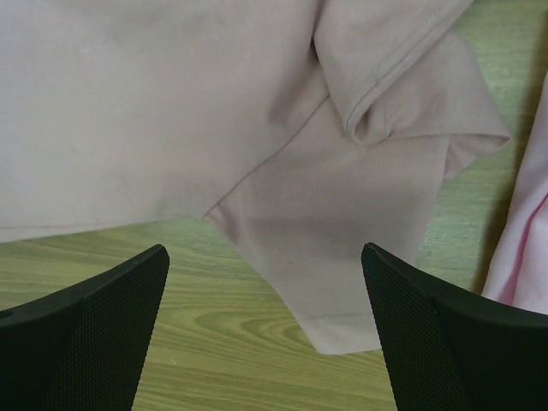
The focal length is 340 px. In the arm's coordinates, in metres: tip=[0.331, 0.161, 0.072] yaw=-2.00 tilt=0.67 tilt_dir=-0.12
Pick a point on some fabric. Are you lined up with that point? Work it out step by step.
Fabric: at (303, 124)
Going straight down, the gripper lands at: (288, 217)
Gap right in the picture: about 0.009 m
Gap up in the picture: about 0.055 m
Picture right, in the arm's axes = (cos(yaw), sin(yaw)) = (cos(-2.00), sin(-2.00)) = (-0.416, -0.909)
Picture up, in the arm's axes = (-sin(yaw), cos(yaw)) = (0.909, -0.416)
Move = gap right * picture right + gap up * picture up = 0.009 * (-0.416, -0.909) + 0.055 * (0.909, -0.416) = (0.046, -0.031) m
Goal = tip + move = (0.331, 0.161) + (0.046, -0.031) = (0.377, 0.130) m
Length of the move = sqrt(0.046^2 + (-0.031)^2) = 0.055 m
Lined up (within 0.02 m)? 0.055 >= 0.02, so no
